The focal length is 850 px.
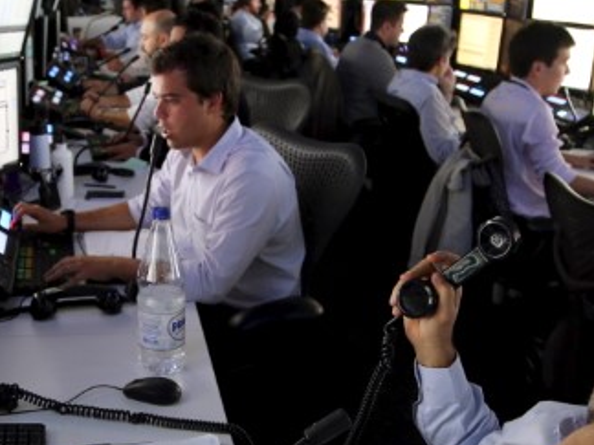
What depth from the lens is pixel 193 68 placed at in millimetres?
2422

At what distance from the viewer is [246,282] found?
2452mm

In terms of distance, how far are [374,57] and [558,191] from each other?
3529 mm

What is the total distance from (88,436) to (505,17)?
466 cm

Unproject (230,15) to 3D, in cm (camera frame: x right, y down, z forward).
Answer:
(-80, -234, 1010)

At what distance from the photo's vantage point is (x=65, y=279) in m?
2.06

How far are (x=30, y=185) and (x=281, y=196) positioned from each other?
3.63 feet

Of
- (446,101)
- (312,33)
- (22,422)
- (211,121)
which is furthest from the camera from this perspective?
(312,33)

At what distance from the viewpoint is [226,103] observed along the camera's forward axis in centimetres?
248

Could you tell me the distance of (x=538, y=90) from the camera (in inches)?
156

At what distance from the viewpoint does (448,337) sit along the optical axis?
1511 millimetres

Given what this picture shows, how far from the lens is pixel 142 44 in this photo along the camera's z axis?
602 cm

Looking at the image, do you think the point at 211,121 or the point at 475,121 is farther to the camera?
the point at 475,121

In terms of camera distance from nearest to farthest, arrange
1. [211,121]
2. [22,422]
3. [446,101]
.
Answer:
1. [22,422]
2. [211,121]
3. [446,101]

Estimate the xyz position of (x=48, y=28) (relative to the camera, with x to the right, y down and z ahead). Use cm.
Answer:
(-147, -114, 504)

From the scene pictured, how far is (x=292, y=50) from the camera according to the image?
6.75 m

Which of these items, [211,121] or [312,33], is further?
[312,33]

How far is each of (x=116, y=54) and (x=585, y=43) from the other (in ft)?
12.7

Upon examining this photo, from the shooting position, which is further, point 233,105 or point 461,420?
point 233,105

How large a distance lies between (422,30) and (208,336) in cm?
304

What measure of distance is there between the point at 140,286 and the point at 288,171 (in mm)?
614

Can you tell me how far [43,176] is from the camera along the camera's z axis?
2.93 metres

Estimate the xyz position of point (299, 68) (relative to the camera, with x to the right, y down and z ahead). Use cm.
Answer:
(0, -105, 617)
